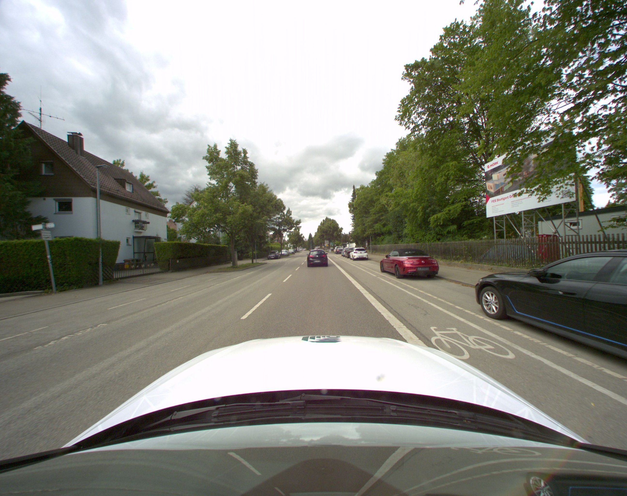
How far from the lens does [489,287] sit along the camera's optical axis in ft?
16.4

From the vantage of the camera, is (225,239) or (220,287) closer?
(220,287)

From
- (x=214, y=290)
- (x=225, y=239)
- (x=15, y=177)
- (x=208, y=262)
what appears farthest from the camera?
(x=225, y=239)

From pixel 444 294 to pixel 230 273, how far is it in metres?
14.3

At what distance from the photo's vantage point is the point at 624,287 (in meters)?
2.84

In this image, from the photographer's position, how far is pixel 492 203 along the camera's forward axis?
12865 millimetres

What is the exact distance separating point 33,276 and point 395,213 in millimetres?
27544

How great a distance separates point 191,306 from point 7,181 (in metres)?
16.5

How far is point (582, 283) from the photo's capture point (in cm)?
331

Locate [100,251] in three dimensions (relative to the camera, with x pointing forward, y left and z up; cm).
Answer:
(1212, 1120, -25)

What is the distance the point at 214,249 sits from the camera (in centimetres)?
2596

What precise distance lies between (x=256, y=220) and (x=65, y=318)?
71.1 ft

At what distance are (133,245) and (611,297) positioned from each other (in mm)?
27580

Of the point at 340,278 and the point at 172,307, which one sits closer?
the point at 172,307

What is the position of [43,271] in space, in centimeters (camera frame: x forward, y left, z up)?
(1092, 1277, -115)

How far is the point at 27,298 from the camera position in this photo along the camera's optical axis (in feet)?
29.5

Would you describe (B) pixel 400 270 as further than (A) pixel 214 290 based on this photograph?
Yes

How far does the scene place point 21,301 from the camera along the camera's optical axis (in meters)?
8.59

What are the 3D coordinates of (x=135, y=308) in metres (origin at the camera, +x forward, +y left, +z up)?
(7.05, 5.49, -1.82)

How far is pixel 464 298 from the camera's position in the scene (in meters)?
6.70

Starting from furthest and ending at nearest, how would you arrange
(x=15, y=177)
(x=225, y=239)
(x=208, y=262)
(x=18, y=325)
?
1. (x=225, y=239)
2. (x=208, y=262)
3. (x=15, y=177)
4. (x=18, y=325)

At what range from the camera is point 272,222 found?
55.3 m

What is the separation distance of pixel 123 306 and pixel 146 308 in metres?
1.34
